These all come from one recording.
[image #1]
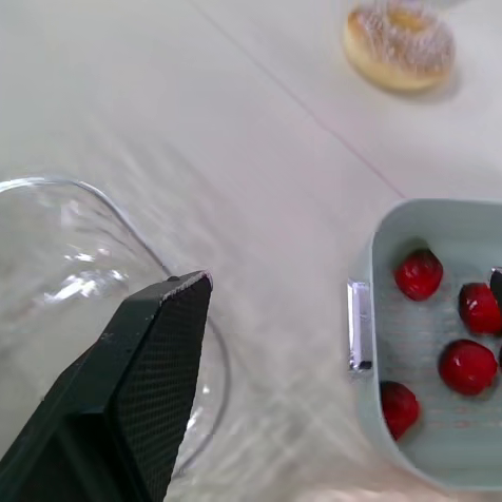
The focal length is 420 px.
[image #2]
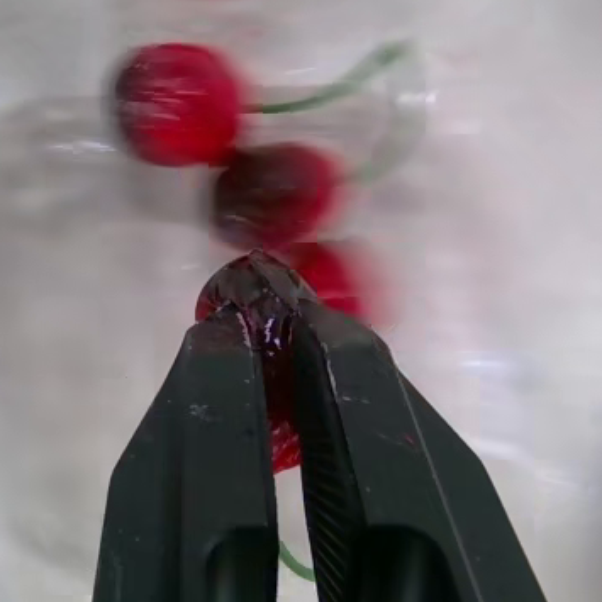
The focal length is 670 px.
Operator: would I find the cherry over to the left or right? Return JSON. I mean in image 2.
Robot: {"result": "left"}
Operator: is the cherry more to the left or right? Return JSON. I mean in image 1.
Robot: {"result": "right"}
